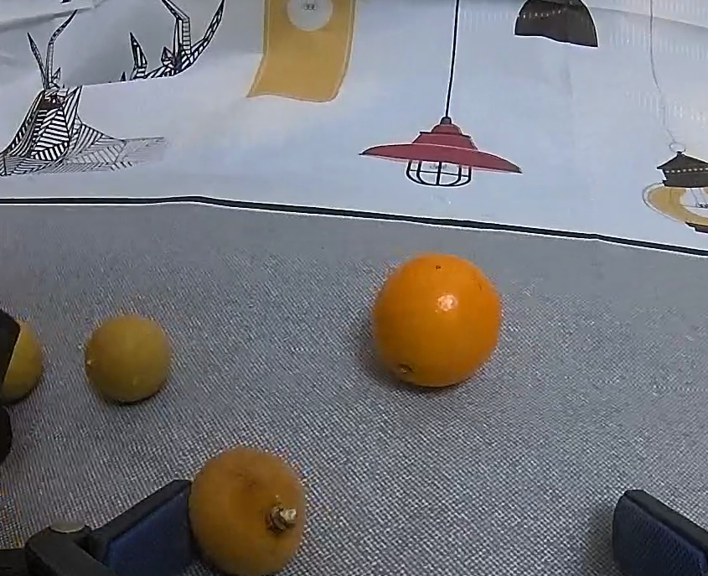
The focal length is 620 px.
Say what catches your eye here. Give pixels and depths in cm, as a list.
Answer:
- big orange [436, 321]: 17.2 cm
- small orange fruit [247, 524]: 12.8 cm
- white printed cloth [459, 61]: 38.3 cm

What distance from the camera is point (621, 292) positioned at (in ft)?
0.72

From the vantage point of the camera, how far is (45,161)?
1.116ft

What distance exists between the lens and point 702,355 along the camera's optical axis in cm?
18.8

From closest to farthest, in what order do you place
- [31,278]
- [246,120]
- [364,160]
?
[31,278], [364,160], [246,120]

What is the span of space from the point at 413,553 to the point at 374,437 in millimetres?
39

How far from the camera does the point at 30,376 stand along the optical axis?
18.3cm

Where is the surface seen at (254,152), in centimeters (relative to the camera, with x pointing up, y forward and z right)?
(7.2, 32.5, -5.3)

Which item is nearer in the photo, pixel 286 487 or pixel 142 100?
pixel 286 487

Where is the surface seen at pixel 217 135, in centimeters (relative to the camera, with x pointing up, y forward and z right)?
(8.7, 34.4, -7.8)

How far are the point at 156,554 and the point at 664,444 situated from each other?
136 mm

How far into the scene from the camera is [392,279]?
18.5 centimetres

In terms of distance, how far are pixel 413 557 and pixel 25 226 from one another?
0.799ft

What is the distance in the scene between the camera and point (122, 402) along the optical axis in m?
0.18

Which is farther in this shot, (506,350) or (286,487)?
(506,350)

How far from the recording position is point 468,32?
389 millimetres

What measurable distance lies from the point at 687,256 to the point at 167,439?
0.710 ft

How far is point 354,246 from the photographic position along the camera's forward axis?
0.25 metres
